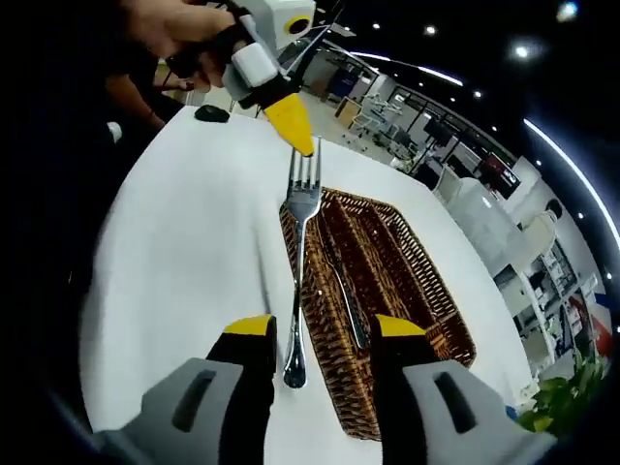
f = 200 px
Pick the farther one: pixel <314, 82> or pixel <214, 136>. Farther: pixel <314, 82>
Okay, pixel <160, 159> versus pixel <280, 313>: which one's closer to the camera? The closer one is pixel <280, 313>.
Based on this photo, what's the distance between pixel <214, 136> and pixel <460, 307>? Just about 69.6 centimeters.
Distance from camera: which is greater, pixel <223, 240> or pixel <445, 287>? Pixel <445, 287>, by depth.
Next, the distance between pixel <223, 240> and pixel <314, 82>. The distance is about 652.7 centimeters.
